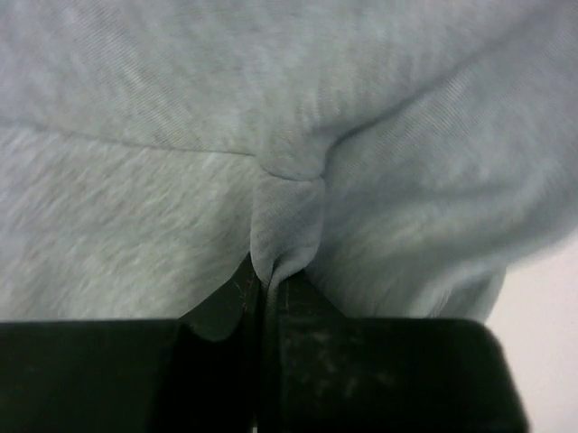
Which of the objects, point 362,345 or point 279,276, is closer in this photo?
point 362,345

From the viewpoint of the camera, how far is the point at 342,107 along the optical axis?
0.108 metres

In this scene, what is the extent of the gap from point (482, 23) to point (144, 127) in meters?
0.108

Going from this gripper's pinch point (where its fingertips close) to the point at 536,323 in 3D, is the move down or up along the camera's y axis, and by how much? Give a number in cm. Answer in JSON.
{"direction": "down", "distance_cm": 2.6}

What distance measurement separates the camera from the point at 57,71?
11.1cm

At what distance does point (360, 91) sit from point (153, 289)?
0.314 ft

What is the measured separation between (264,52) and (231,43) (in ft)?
0.034

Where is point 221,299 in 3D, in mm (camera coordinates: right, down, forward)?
(-19, 22, 93)

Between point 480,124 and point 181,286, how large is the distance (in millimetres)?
111

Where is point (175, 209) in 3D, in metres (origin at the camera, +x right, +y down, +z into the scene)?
(-0.040, -0.002, 0.120)

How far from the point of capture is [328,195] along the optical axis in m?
0.117

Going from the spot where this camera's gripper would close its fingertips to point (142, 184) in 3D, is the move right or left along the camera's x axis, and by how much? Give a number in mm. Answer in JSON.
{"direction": "left", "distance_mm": 44}

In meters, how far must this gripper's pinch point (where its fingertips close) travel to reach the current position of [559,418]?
0.142

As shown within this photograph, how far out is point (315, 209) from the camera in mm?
116

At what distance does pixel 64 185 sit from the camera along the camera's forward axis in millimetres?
119

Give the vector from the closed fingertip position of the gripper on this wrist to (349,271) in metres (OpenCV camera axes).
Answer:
(0.026, 0.000, -0.027)

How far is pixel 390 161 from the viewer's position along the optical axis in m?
0.111

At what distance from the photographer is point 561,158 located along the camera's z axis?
0.366 feet

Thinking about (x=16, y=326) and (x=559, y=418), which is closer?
(x=16, y=326)

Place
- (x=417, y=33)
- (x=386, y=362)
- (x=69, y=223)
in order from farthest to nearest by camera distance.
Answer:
1. (x=69, y=223)
2. (x=417, y=33)
3. (x=386, y=362)

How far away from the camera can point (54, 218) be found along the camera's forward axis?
4.80 inches

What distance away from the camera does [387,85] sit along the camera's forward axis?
0.106 meters

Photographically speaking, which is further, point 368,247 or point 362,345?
point 368,247

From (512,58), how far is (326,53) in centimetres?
5.6

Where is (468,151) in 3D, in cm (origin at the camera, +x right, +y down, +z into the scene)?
(5.5, -2.1, 11.0)

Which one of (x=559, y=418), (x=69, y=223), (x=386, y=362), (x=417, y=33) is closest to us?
(x=386, y=362)

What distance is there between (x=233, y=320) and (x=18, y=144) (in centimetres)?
10.1
